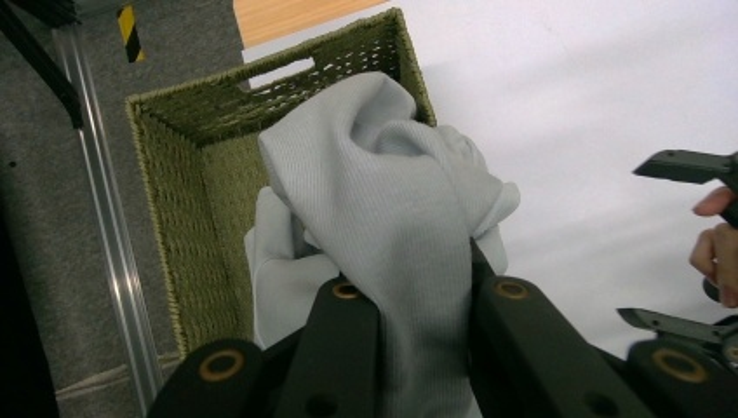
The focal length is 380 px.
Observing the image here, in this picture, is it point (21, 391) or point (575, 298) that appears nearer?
point (575, 298)

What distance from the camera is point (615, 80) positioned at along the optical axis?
0.419 meters

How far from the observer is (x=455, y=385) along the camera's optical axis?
8.3 centimetres

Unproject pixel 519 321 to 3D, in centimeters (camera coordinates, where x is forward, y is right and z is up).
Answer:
(6.6, 2.6, -2.0)

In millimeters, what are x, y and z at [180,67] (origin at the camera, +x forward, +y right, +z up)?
(1168, -588, 442)

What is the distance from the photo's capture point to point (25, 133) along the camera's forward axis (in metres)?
1.204

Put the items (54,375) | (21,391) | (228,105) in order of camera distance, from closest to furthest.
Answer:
(228,105) → (21,391) → (54,375)

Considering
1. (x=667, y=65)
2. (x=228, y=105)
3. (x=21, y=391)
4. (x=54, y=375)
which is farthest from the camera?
(x=54, y=375)

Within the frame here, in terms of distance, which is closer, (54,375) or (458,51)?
(458,51)

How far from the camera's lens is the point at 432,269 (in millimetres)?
78

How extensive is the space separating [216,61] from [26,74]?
649 mm

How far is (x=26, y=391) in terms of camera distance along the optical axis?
3.452 ft

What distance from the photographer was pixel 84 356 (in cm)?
112.0

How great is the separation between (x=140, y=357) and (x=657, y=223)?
127.0 cm

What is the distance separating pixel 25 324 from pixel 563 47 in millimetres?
1503

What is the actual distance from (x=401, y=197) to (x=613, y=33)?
48.2 cm

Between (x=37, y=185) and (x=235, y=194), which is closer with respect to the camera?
(x=235, y=194)

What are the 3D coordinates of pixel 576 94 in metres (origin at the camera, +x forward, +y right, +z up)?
(0.421, 0.233, 0.128)

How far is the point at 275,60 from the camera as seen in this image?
34.3 cm

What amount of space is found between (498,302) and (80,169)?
4.750 feet

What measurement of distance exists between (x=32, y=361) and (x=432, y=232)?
1.479 meters

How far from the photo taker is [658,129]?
41.0 cm

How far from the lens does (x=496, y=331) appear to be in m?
0.067
